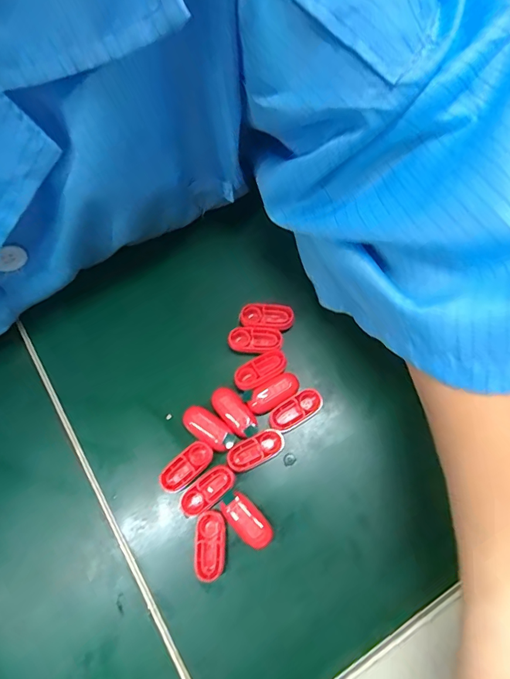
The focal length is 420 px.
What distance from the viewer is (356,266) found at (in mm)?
200

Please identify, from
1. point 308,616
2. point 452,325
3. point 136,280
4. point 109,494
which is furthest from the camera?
point 136,280

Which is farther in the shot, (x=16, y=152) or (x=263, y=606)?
(x=263, y=606)

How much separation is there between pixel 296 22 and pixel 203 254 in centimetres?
15.3

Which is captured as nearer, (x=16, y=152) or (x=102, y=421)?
(x=16, y=152)

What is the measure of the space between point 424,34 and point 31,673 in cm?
34.8

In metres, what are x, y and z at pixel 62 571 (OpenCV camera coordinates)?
(-0.107, 0.129, 0.231)

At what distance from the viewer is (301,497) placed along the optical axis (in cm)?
24.3

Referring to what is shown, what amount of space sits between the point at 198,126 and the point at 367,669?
0.292m

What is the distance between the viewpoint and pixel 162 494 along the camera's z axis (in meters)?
0.247

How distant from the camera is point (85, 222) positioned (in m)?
0.223

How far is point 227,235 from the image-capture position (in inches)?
11.29

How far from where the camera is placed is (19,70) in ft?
0.530

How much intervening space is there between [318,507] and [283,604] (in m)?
0.053

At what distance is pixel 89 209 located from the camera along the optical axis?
0.217m

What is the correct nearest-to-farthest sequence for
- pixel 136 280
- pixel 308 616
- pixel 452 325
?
pixel 452 325, pixel 308 616, pixel 136 280

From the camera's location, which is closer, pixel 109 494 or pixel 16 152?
pixel 16 152

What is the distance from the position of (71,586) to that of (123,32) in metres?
0.264

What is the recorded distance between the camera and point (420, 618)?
21.3cm

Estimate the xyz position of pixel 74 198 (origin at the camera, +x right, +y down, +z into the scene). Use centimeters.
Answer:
(-9.0, -7.1, 20.7)

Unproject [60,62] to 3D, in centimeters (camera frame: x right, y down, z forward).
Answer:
(-7.5, -10.7, 16.0)

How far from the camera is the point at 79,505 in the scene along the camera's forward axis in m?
0.243

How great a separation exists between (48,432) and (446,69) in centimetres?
27.7
